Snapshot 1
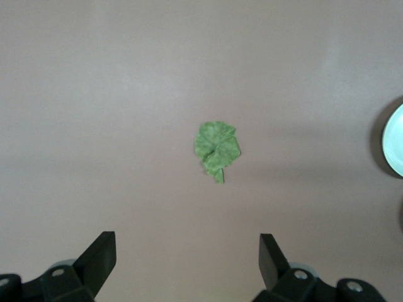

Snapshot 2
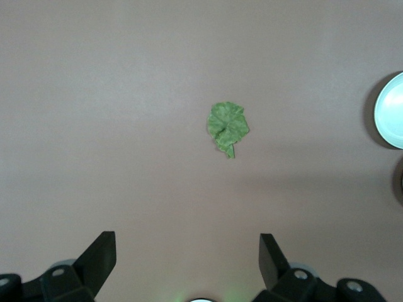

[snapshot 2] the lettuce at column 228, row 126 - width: 4 in
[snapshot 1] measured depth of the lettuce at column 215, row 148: 23 in
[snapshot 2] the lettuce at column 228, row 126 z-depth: 25 in
